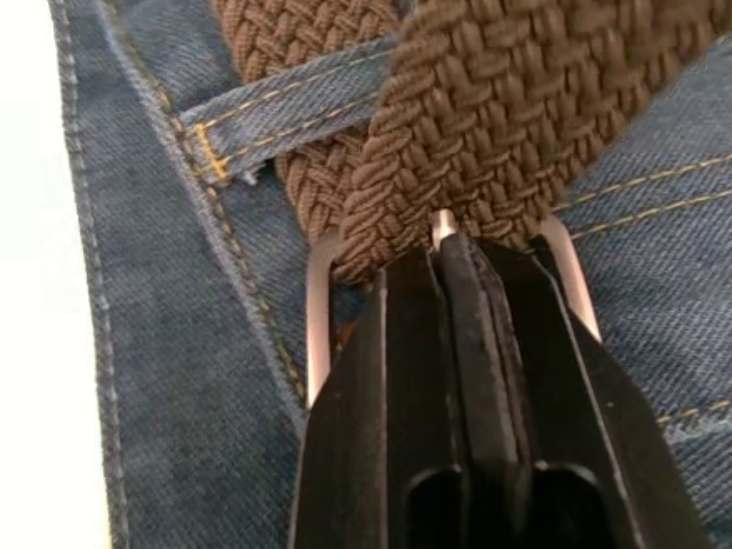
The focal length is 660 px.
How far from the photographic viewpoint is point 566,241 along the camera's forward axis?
94 mm

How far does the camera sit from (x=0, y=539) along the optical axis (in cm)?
11.1

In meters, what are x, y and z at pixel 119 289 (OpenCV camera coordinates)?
(-0.043, 0.002, 0.119)

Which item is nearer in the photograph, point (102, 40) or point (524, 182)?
point (524, 182)

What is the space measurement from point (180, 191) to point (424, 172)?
0.060 m

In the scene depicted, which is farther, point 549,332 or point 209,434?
point 209,434

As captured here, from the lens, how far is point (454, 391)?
0.204ft

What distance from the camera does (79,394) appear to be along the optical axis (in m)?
0.114

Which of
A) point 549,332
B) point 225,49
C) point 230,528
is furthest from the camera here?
point 225,49

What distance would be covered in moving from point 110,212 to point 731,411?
11.0 cm

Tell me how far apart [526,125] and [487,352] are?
25 mm

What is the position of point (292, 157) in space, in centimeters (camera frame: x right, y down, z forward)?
(-1.2, -1.9, 10.9)

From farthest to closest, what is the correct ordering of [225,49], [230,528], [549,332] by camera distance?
[225,49] > [230,528] > [549,332]

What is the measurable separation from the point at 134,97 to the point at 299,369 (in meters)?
0.070

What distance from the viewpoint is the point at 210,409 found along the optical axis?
0.105 m

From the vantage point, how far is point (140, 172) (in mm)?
128

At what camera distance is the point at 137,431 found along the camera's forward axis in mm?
107

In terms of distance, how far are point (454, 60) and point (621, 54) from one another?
0.053 ft

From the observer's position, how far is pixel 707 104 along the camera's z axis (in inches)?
4.23

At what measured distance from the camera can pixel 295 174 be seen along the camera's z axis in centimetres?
10.8

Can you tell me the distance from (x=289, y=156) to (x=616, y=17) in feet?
0.205

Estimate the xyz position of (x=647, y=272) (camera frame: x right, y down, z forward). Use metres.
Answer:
(0.044, 0.000, 0.099)
